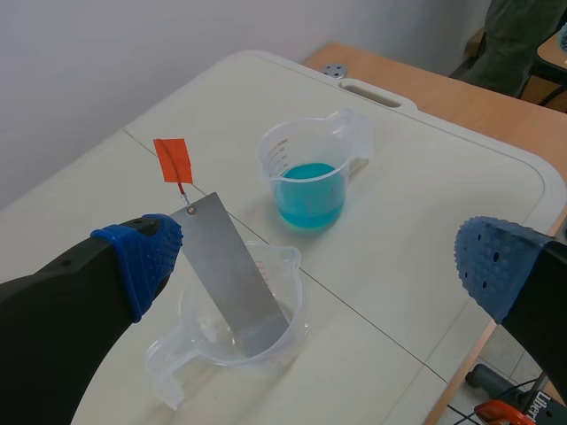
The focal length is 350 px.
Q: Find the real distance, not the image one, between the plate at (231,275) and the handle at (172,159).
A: 104 millimeters.
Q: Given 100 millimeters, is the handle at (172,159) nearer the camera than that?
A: No.
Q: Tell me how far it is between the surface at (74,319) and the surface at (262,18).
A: 886 millimeters.
